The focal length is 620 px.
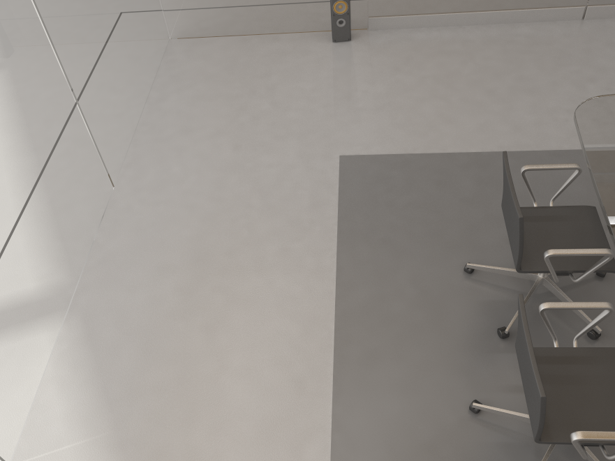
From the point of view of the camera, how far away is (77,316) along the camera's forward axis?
11.3 feet

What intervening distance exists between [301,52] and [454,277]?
2.51 metres

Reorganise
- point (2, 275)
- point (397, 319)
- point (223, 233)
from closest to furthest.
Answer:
1. point (2, 275)
2. point (397, 319)
3. point (223, 233)

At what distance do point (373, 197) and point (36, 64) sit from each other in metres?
2.06

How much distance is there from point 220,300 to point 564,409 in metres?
1.81

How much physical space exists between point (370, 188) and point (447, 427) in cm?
160

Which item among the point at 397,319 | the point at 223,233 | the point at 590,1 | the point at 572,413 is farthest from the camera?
the point at 590,1

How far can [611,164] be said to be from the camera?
2.90 m

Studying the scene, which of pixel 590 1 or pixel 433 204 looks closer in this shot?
pixel 433 204

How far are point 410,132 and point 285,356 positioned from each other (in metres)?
1.90

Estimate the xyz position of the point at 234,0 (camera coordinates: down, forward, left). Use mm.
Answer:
(-1896, 5056, 604)

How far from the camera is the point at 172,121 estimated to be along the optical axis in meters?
4.57

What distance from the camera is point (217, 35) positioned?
5.30 metres

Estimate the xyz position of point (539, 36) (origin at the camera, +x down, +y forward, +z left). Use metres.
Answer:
(-1.53, 4.92, -1.83)

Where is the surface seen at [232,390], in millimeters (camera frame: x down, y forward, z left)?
(797, 3075, 375)

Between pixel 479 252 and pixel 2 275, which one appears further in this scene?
pixel 479 252

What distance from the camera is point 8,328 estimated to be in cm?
289

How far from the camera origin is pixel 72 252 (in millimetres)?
3533

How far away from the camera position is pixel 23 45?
9.95 ft

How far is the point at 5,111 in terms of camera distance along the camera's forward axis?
2.87m

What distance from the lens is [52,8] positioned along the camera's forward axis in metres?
3.32

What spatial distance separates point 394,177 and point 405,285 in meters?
0.86
